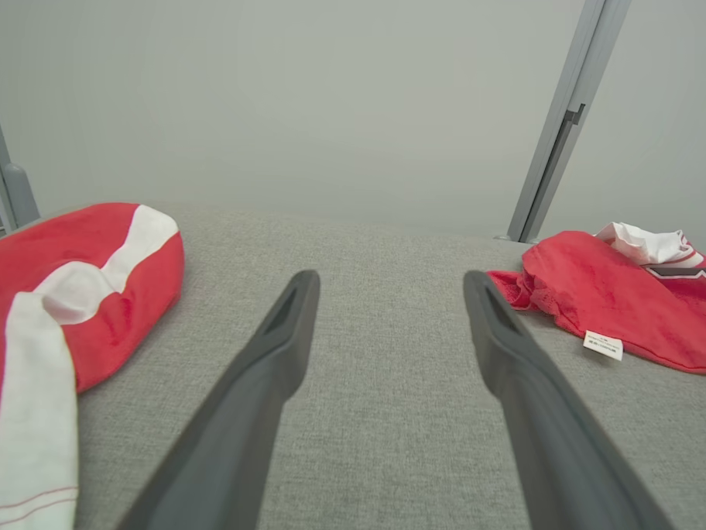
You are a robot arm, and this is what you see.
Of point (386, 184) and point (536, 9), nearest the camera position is point (536, 9).
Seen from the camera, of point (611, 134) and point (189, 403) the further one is point (611, 134).
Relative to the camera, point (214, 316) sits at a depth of 273mm.
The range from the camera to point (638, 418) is 216mm.
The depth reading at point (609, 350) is 246mm.
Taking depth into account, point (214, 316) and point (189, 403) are 70mm apart.
